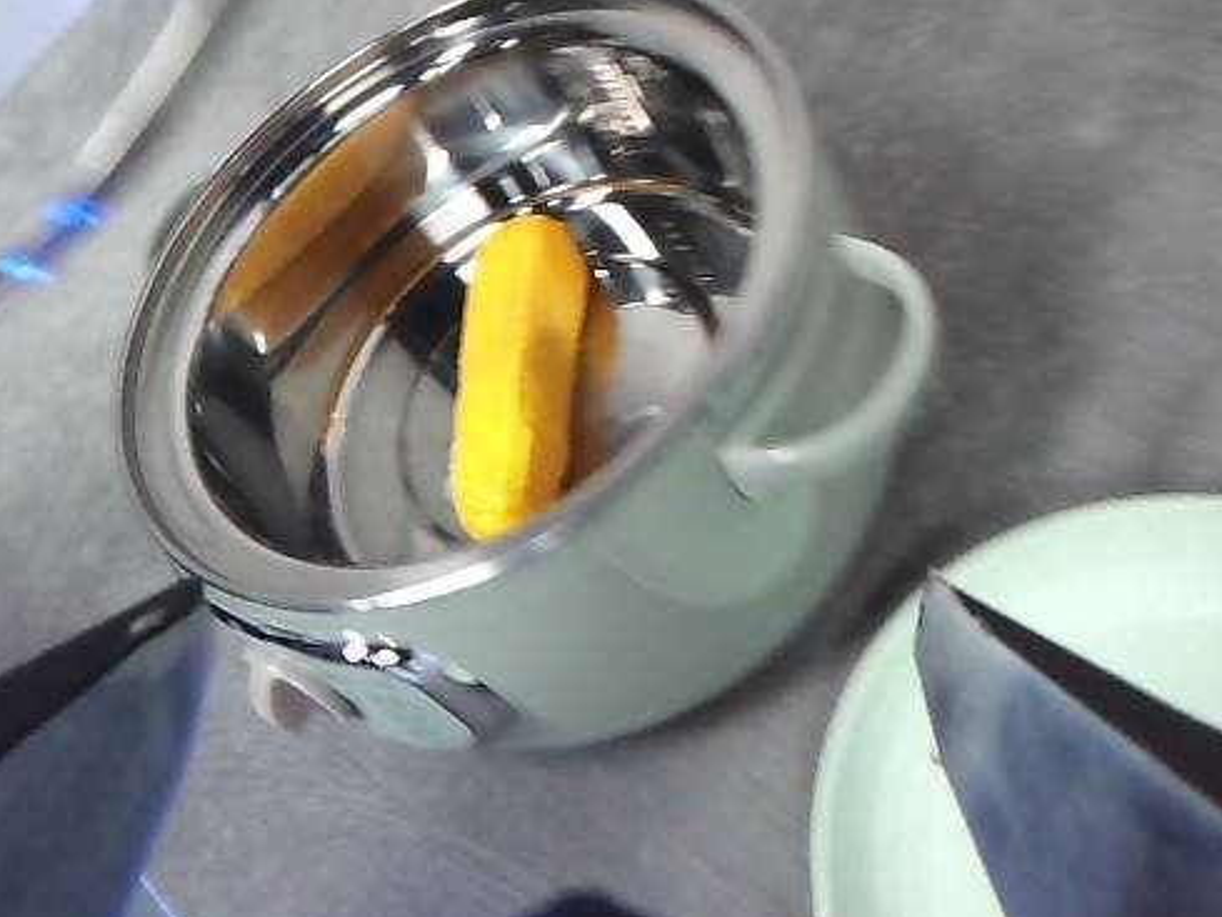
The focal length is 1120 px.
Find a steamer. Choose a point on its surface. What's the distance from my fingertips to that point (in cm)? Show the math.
Where the fingertips would meet: at (566, 606), depth: about 13.4 cm
Steamer: at (496, 393), depth: about 37.1 cm
Ahead = object depth - fingertip depth = 37.1 - 13.4 = 23.7 cm
Right of the fingertips: about -2.3 cm
Down from the fingertips: about -2.4 cm
Total distance = sqrt(ahead^2 + right^2 + down^2) = sqrt(23.7^2 + (-2.3)^2 + (-2.4)^2) = 23.9 cm
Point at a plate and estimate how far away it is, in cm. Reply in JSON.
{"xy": [1150, 643], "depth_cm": 32.6}
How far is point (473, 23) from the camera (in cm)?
40.2
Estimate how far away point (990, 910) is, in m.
0.309
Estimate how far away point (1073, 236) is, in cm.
41.3
